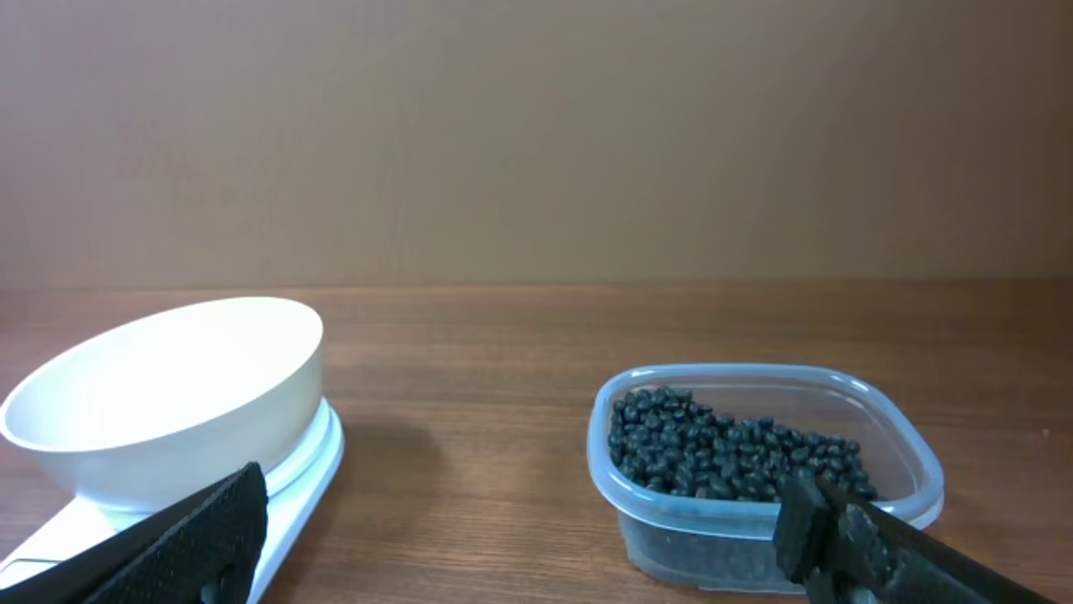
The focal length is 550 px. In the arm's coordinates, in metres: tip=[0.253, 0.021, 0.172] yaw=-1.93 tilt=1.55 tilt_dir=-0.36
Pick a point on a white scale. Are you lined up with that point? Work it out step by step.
White scale: pixel (84, 525)
Where the gripper would land if it went straight down: below the picture
Error right in the picture ≈ -0.273 m
Error up in the picture ≈ 0.156 m
Picture right, in the arm's axes = (cos(yaw), sin(yaw)) = (cos(-1.93), sin(-1.93)) = (-0.352, -0.936)
Picture up, in the arm's axes = (-sin(yaw), cos(yaw)) = (0.936, -0.352)
Move = error right · picture right + error up · picture up = -0.273 · (-0.352, -0.936) + 0.156 · (0.936, -0.352) = (0.242, 0.201) m
Target = tip + move = (0.253, 0.021) + (0.242, 0.201) = (0.495, 0.222) m
Distance to move = √(0.242² + 0.201²) = 0.315 m
Lined up (within 0.02 m)? 0.315 ≥ 0.02, so no
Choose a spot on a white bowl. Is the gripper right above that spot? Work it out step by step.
White bowl: pixel (176, 400)
Where the gripper would land if it went straight down: below the picture
Error right in the picture ≈ -0.262 m
Error up in the picture ≈ 0.242 m
Picture right, in the arm's axes = (cos(yaw), sin(yaw)) = (cos(-1.93), sin(-1.93)) = (-0.352, -0.936)
Picture up, in the arm's axes = (-sin(yaw), cos(yaw)) = (0.936, -0.352)
Move = error right · picture right + error up · picture up = -0.262 · (-0.352, -0.936) + 0.242 · (0.936, -0.352) = (0.319, 0.160) m
Target = tip + move = (0.253, 0.021) + (0.319, 0.160) = (0.572, 0.181) m
Distance to move = √(0.319² + 0.160²) = 0.357 m
Lined up (within 0.02 m)? 0.357 ≥ 0.02, so no
